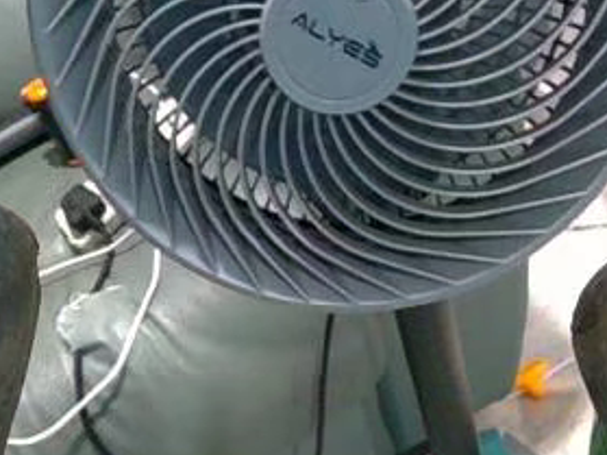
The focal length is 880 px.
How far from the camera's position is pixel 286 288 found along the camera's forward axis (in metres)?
0.397

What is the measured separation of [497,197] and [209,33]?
5.36 inches

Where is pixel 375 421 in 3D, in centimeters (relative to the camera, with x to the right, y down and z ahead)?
(7.1, 19.3, 87.6)

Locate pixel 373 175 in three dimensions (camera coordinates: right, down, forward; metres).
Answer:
(0.029, -0.021, 0.373)

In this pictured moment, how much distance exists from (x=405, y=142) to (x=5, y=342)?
11.44 inches

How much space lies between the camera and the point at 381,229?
386 mm

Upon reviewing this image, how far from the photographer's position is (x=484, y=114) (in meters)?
0.360

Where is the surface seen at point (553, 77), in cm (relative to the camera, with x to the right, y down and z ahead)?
(9.7, -5.8, 35.0)

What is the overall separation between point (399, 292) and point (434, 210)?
0.041 meters

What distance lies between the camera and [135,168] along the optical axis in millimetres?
380

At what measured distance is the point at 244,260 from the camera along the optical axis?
1.288 feet

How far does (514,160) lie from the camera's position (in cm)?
36.2

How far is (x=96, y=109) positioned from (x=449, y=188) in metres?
0.150

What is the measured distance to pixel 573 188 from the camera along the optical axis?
0.364 m

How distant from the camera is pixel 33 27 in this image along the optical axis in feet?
1.163

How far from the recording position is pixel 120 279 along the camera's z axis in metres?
0.697

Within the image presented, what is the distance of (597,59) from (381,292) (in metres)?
0.129
